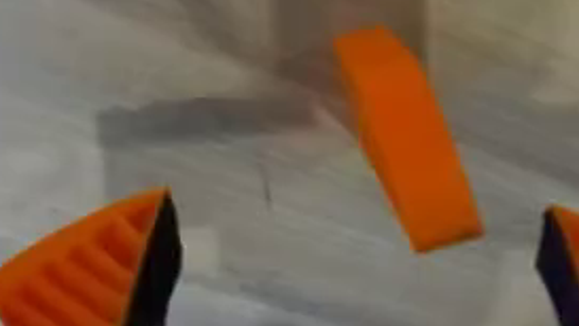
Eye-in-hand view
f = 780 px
- Seen from the camera, which is farther off, pixel (266,178) or pixel (374,87)?
- Pixel (266,178) is the farther one.
- How far away does pixel (225,117) sit from the point where this was shot? In millimetres, please. A rough figure will do.
- Depth: 276 millimetres.
- Which one is closer to the lens, pixel (378,30) or pixel (376,244), in this image?
- Pixel (378,30) is closer to the camera.
